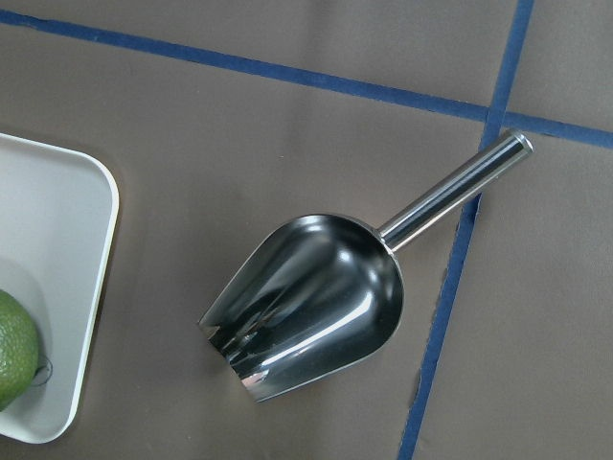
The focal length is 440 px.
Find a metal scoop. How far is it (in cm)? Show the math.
Pixel: (311, 304)
Edges: (230, 364), (524, 136)
Apparent size = sqrt((524 - 230)**2 + (364 - 136)**2) = 372 px
True size ~ 24.0 cm
Depth = focal length * true size / apparent size = 440 * 24.0 / 372 = 28.4 cm
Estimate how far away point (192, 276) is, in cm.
32.6
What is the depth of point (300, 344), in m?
0.294
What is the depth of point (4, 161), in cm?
33.5
